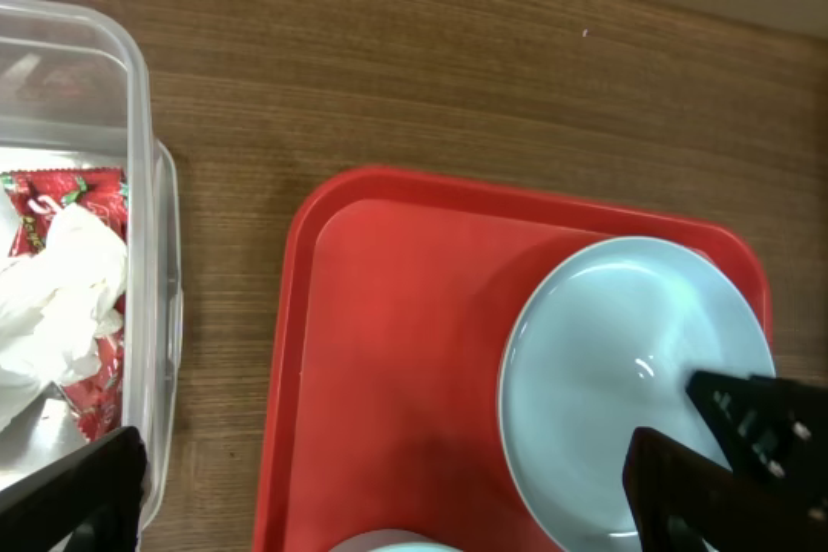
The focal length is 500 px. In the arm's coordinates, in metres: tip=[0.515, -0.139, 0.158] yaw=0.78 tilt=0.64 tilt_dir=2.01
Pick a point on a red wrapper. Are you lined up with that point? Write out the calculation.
Red wrapper: pixel (54, 200)
Where the gripper would land if lowered vertically: (312, 387)
Offset right in the image ~ -0.116 m
Offset up in the image ~ 0.082 m
Image right, in the arm's axes = (cos(yaw), sin(yaw)) = (cos(0.78), sin(0.78)) = (0.711, 0.703)
Image up, in the arm's axes = (-sin(yaw), cos(yaw)) = (-0.703, 0.711)
Move = offset right * image right + offset up * image up = -0.116 * (0.711, 0.703) + 0.082 * (-0.703, 0.711) = (-0.140, -0.023) m
Target = tip + move = (0.515, -0.139) + (-0.140, -0.023) = (0.375, -0.162) m
Length of the move = sqrt((-0.140)**2 + (-0.023)**2) = 0.142 m
Lined up (within 0.02 m)? 0.142 >= 0.02, so no
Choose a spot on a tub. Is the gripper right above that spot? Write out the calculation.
Tub: pixel (152, 276)
Where the gripper would land if lowered vertically: (312, 387)
Offset right in the image ~ -0.058 m
Offset up in the image ~ 0.041 m
Image right, in the arm's axes = (cos(yaw), sin(yaw)) = (cos(0.78), sin(0.78)) = (0.711, 0.703)
Image up, in the arm's axes = (-sin(yaw), cos(yaw)) = (-0.703, 0.711)
Move = offset right * image right + offset up * image up = -0.058 * (0.711, 0.703) + 0.041 * (-0.703, 0.711) = (-0.070, -0.012) m
Target = tip + move = (0.515, -0.139) + (-0.070, -0.012) = (0.445, -0.151) m
Length of the move = sqrt((-0.070)**2 + (-0.012)**2) = 0.071 m
Lined up (within 0.02 m)? 0.071 >= 0.02, so no
